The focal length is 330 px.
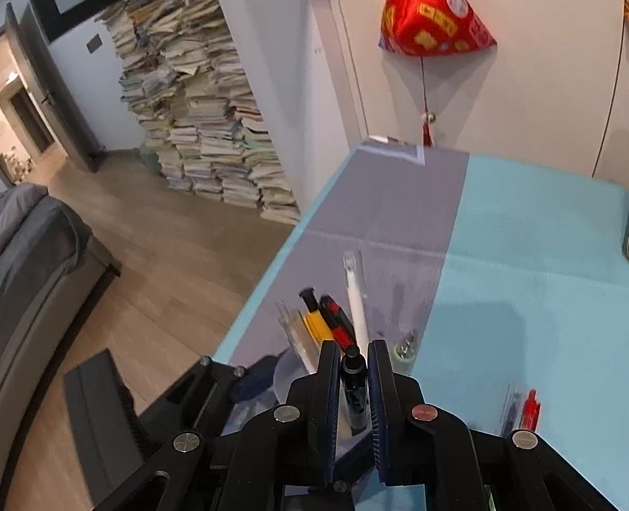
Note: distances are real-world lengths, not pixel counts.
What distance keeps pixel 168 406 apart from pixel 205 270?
1.045 meters

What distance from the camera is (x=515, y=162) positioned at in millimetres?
373

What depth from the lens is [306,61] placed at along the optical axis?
580 mm

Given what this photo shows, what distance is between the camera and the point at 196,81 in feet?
3.010

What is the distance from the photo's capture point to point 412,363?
25.6cm

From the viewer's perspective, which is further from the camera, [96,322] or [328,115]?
[96,322]

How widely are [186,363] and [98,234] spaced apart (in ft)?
4.059

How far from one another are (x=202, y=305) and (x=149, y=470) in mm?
1075

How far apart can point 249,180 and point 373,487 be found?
1122 mm

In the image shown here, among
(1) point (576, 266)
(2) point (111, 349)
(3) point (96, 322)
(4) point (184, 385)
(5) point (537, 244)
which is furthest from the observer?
(3) point (96, 322)

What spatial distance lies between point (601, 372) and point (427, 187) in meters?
0.291

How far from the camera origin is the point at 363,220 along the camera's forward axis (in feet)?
1.235

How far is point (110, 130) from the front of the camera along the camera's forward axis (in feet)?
7.288

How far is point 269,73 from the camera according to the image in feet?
2.126

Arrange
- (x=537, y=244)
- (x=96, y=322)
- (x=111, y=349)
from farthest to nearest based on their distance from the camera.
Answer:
(x=96, y=322) > (x=111, y=349) > (x=537, y=244)

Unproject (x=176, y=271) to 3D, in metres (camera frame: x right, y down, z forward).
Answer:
(-0.547, 0.058, 1.213)

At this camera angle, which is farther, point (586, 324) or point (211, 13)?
point (211, 13)

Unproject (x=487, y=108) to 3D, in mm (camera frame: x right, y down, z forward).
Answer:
(321, -286, 518)

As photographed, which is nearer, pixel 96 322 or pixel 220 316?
pixel 220 316

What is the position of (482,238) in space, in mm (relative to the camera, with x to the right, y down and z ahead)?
(176, -19, 312)

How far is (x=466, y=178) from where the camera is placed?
1.236 feet

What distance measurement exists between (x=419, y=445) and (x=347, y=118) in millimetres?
700

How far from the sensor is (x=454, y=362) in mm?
245
